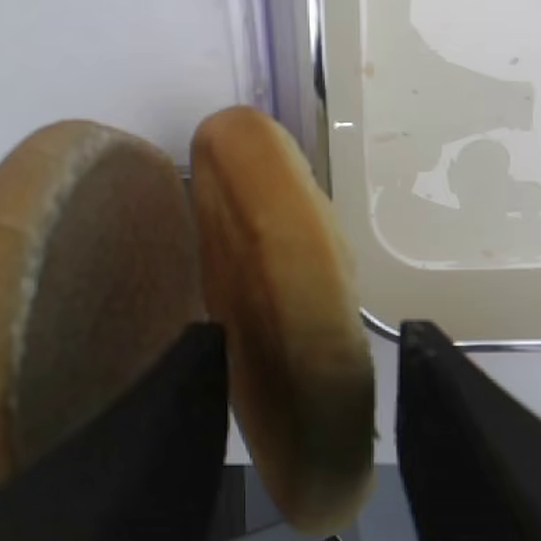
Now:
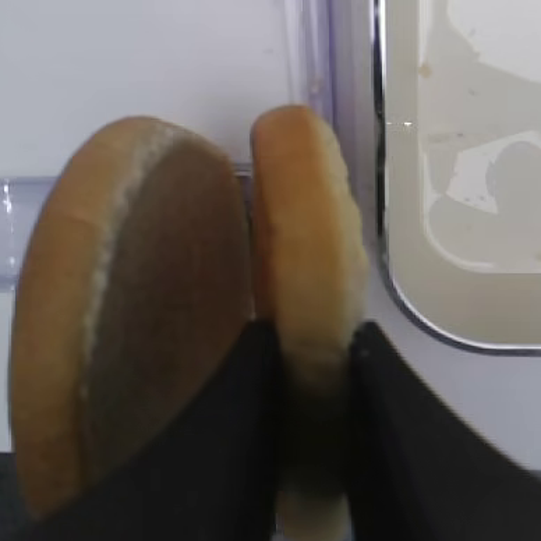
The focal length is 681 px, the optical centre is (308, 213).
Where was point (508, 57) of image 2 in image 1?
[450, 57]
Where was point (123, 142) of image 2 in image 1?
[54, 146]
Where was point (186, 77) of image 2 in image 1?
[129, 79]
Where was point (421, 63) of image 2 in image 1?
[365, 63]
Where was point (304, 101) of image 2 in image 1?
[250, 102]
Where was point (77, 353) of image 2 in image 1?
[4, 362]
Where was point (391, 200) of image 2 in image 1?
[339, 199]
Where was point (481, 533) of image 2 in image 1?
on the gripper
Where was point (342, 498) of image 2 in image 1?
moved
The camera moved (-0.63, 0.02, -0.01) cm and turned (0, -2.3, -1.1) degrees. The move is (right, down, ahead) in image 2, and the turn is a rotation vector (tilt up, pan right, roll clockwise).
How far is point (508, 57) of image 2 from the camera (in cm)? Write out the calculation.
Match in image 1: (450, 57)
Lens distortion: small
Corrected for the turn = (450, 57) rotated by (0, 2.3, 1.1) degrees = (482, 59)
Shift in x = 482 − 508 = -26 px
Pixels from centre = 482 − 308 = 174 px
Depth = (focal length × move right − pixels from centre × move ahead) ÷ shift = (681 × (-0.63) − 174 × (-0.01)) ÷ (-26) = (-429.03 − (-1.74)) ÷ (-26) = -427.29 ÷ (-26) = 16.4 cm
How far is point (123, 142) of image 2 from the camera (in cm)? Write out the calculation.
Match in image 1: (54, 146)
Lens distortion: small
Corrected for the turn = (54, 146) rotated by (0, 2.3, 1.1) degrees = (86, 142)
Shift in x = 86 − 123 = -37 px
Pixels from centre = 86 − 308 = -222 px
Depth = (focal length × move right − pixels from centre × move ahead) ÷ shift = (681 × (-0.63) − (-222) × (-0.01)) ÷ (-37) = (-429.03 − 2.22) ÷ (-37) = -431.25 ÷ (-37) = 11.7 cm
